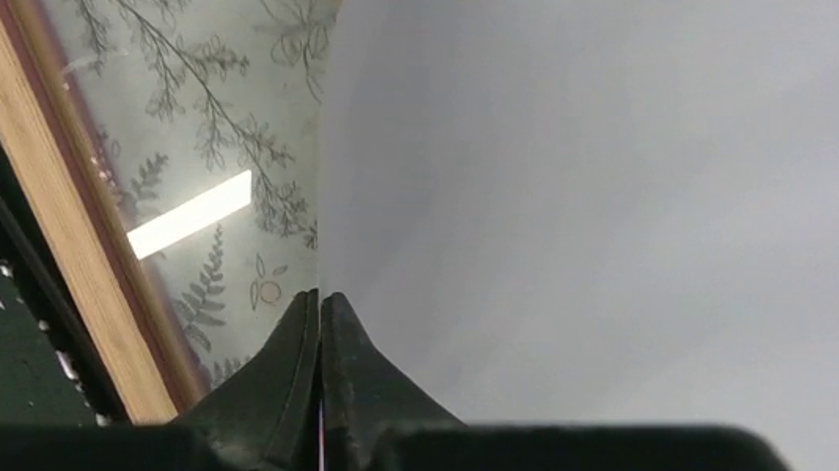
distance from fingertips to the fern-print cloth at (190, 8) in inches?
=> That's about 4.3 inches.
